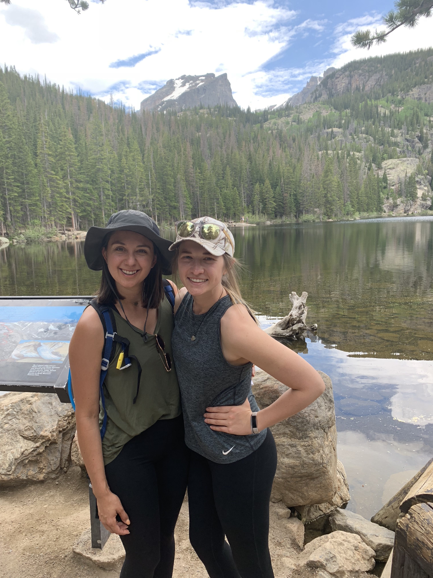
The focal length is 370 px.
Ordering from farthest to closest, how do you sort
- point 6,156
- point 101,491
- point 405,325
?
point 6,156, point 405,325, point 101,491

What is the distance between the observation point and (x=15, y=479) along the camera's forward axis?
2.75 metres

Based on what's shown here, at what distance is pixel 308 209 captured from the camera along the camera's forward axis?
78.5 metres

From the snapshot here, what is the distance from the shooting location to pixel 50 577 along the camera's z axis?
82.7 inches

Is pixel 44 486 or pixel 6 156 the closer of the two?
pixel 44 486

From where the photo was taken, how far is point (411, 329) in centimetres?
886

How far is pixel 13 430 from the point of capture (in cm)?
283

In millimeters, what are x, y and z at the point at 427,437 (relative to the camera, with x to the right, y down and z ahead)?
(2645, 1865, 4582)

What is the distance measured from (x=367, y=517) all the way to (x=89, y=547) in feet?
7.92

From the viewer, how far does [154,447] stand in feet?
5.04

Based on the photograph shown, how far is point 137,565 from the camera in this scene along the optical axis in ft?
5.03

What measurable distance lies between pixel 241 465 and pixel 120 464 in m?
0.49

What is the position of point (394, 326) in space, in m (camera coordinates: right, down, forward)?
(4.50, 0.94, 9.20)

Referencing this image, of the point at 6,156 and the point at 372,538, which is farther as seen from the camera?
the point at 6,156

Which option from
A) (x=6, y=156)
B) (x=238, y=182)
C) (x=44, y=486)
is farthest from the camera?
(x=238, y=182)

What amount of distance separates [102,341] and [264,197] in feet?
248

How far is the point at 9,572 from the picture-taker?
2115 mm

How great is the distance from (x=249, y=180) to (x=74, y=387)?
81.9 m

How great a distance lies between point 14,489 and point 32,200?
46.8 meters

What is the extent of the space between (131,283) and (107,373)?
376 millimetres

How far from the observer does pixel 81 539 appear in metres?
2.28

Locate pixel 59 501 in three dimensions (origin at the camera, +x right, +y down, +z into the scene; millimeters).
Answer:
(-1161, 1566, 2695)

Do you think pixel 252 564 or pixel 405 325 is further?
pixel 405 325
